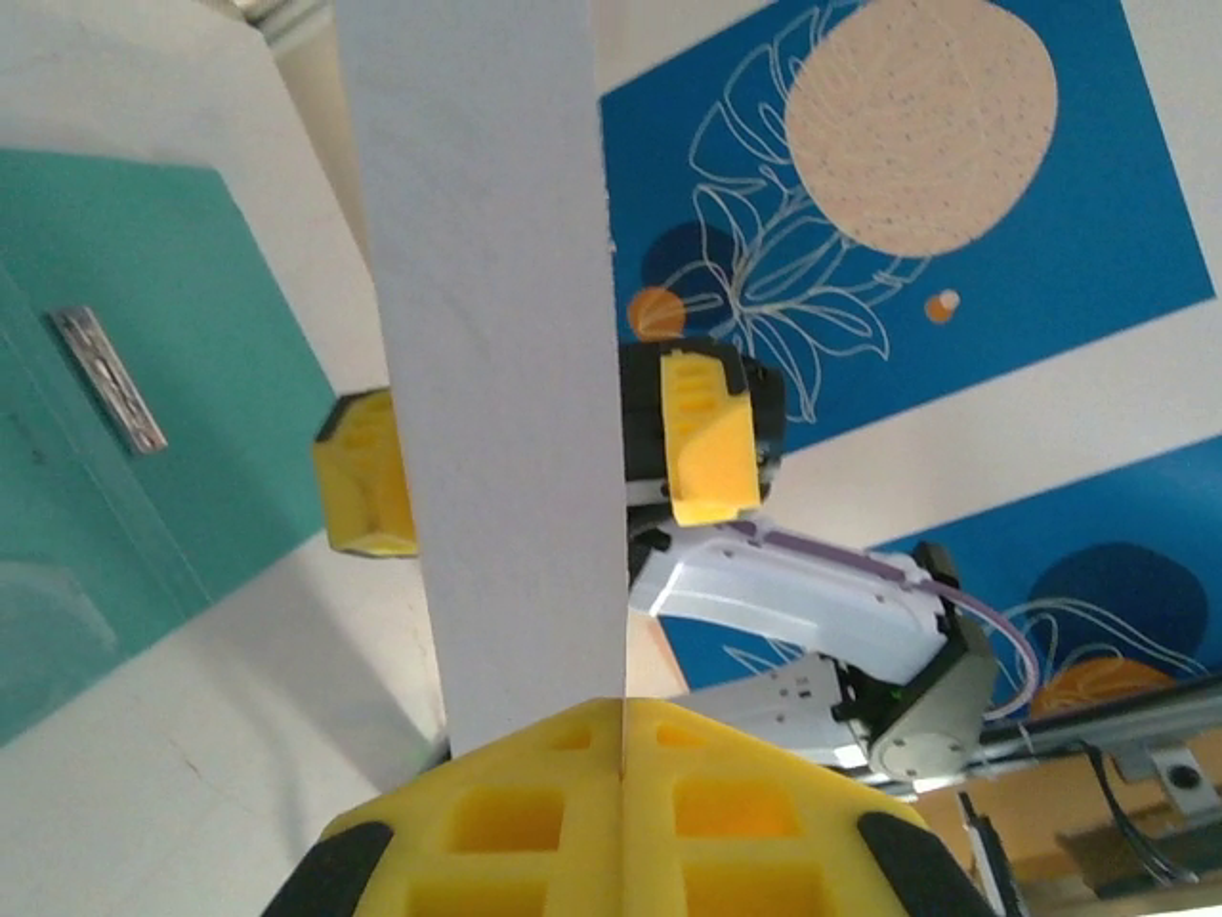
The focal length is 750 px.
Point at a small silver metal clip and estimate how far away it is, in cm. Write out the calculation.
Pixel: (105, 377)
Opposite edges: (67, 307), (151, 453)
Apparent size = sqrt((151 - 67)**2 + (453 - 307)**2) = 168 px
True size ~ 10.0 cm
Distance = focal length * true size / apparent size = 750 * 10.0 / 168 = 44.6 cm
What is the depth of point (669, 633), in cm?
87.6
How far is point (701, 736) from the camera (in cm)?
8.0
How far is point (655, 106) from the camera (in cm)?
75.6
